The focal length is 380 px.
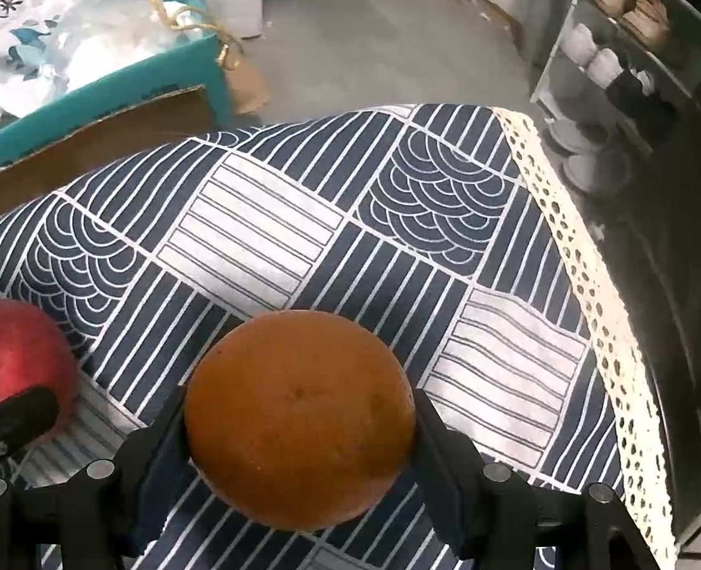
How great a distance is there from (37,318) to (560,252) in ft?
0.855

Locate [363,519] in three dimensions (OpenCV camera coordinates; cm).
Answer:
(0.9, 10.2, 14.6)

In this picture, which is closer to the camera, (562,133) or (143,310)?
(143,310)

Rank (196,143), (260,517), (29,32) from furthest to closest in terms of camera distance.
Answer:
(29,32), (196,143), (260,517)

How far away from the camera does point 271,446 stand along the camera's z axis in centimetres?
8.3

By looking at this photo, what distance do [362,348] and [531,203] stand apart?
0.512 feet

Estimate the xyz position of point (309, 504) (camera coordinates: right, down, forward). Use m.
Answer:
(-0.009, 0.055, 0.085)

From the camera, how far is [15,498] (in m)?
0.049

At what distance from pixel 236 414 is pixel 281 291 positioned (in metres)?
0.104

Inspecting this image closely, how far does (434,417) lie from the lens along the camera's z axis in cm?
9.9

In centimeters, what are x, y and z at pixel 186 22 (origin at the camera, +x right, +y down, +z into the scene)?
(-14.2, -24.8, 27.3)

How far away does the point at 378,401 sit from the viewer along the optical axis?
0.306 feet

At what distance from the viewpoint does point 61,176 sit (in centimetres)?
32.2

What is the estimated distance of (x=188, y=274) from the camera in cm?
18.0

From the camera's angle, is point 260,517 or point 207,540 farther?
point 207,540

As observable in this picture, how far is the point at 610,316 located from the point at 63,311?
0.295 metres

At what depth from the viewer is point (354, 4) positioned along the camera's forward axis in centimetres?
105.5

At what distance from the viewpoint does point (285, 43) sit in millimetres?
907

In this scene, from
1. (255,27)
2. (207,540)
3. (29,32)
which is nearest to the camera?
(207,540)

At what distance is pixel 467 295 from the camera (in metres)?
0.187

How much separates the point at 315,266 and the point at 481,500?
14.2 centimetres

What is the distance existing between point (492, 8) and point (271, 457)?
1.622 meters
